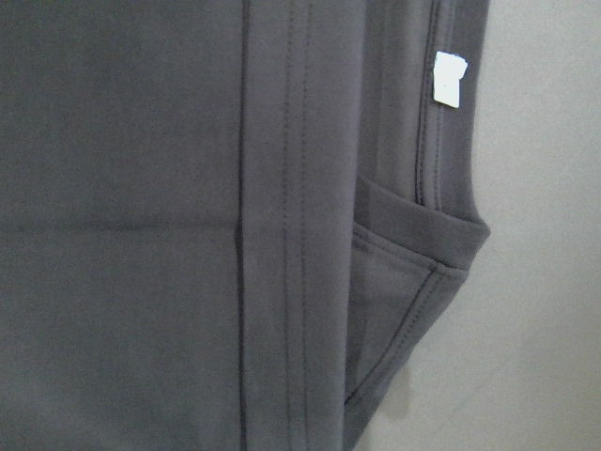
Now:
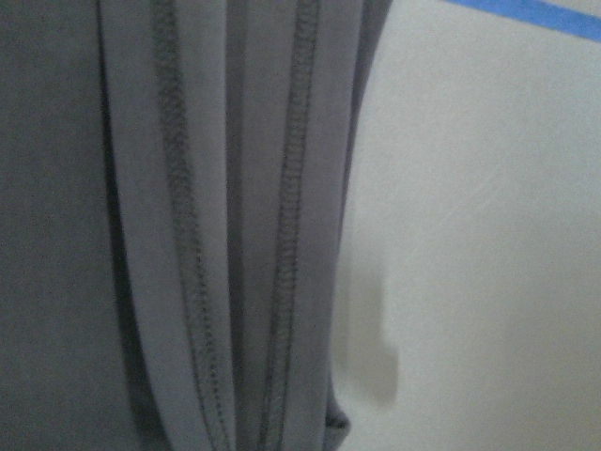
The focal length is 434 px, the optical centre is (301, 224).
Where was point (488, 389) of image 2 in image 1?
out of view
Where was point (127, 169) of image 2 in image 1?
out of view
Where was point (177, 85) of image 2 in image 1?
out of view
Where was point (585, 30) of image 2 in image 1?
out of view
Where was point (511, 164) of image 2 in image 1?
out of view
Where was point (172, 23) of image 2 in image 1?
out of view
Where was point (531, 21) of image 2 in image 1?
out of view
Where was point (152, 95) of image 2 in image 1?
out of view
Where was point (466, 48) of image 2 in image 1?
out of view
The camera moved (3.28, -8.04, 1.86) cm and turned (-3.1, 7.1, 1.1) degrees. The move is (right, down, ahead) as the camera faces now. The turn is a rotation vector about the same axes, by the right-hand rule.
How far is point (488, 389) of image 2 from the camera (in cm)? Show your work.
Same point in image 1: out of view, so can't triangulate
Depth ≈ 18.5 cm
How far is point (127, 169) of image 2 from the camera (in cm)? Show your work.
Same point in image 1: out of view, so can't triangulate
Depth ≈ 12.6 cm
